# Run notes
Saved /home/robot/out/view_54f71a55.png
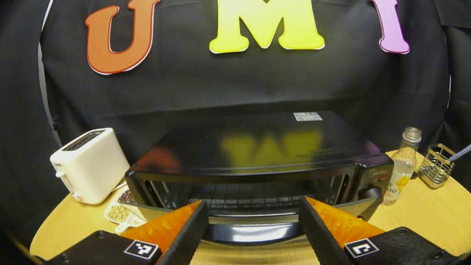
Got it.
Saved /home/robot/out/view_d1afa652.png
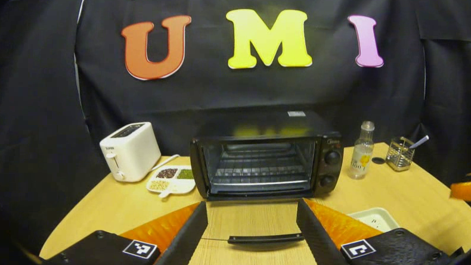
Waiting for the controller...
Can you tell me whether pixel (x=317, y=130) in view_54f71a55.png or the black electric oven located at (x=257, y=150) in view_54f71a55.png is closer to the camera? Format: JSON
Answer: {"value": "black electric oven located at (x=257, y=150) in view_54f71a55.png"}
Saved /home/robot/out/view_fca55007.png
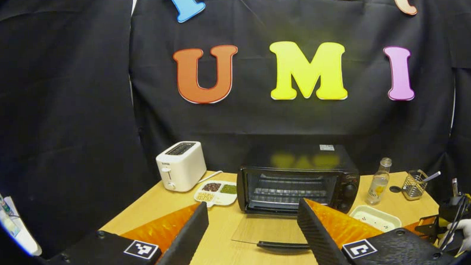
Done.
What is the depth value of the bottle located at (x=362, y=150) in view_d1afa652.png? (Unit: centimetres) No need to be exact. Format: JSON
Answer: {"value_cm": 43}
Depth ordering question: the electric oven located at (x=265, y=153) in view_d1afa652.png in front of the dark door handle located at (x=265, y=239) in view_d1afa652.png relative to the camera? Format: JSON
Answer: {"value": false}
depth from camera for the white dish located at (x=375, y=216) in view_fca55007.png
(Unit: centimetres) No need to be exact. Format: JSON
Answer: {"value_cm": 41}
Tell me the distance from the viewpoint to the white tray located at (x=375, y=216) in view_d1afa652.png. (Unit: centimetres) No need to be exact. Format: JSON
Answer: {"value_cm": 29}
